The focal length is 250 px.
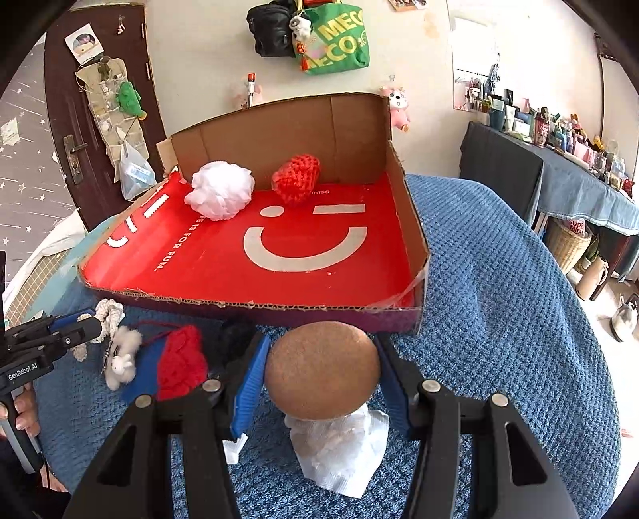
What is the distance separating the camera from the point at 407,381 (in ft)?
0.26

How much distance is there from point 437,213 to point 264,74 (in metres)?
1.23

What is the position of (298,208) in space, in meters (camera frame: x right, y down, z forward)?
(-0.028, -0.091, 0.312)

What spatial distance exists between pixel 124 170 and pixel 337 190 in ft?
3.93

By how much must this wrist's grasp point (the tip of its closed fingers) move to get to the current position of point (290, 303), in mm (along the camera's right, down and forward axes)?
(-24, -16, 61)

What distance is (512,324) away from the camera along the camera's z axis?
150 mm

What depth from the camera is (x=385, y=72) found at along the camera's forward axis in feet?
2.81

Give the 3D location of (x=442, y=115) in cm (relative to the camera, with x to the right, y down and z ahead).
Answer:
(64.0, -84.7, 95.8)

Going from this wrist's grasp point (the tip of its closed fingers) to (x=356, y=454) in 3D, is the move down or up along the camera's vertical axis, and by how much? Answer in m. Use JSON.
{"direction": "down", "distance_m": 0.052}

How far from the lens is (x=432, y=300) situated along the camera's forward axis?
0.590 ft

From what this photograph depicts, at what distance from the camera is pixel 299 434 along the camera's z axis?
0.368 ft

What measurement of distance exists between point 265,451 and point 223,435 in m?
0.07

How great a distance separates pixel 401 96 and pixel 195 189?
1.11m

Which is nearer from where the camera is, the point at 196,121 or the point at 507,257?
the point at 507,257

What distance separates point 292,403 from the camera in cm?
8.9

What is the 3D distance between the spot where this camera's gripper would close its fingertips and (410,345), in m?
0.07

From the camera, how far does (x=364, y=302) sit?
0.595ft

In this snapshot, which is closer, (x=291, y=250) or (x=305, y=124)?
(x=291, y=250)

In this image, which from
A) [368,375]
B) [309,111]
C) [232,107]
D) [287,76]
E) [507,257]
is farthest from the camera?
[232,107]

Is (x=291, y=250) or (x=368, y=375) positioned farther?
(x=291, y=250)

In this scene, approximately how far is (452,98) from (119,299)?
1467mm

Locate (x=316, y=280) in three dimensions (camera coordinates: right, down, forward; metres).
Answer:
(-0.003, 0.002, 0.207)

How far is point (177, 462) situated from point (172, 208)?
35.0 cm

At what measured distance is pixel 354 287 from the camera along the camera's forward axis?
0.641 feet

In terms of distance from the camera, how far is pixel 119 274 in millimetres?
234

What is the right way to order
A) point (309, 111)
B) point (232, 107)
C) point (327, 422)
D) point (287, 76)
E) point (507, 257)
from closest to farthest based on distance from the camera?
point (327, 422)
point (507, 257)
point (309, 111)
point (287, 76)
point (232, 107)

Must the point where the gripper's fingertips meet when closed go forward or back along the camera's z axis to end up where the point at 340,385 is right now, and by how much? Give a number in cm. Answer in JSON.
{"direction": "back", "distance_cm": 3.9}
